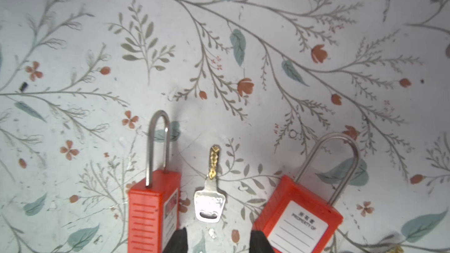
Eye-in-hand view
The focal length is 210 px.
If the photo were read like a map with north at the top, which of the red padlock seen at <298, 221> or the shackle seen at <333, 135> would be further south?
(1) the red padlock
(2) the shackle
1
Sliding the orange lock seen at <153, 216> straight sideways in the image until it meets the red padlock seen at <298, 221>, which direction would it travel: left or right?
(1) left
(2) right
2
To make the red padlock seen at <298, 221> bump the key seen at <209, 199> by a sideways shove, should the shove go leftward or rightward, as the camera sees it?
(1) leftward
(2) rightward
1
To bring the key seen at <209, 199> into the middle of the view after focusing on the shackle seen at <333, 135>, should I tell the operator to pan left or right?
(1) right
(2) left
2
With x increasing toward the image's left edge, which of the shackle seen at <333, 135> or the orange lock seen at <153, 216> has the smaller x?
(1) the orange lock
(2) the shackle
2
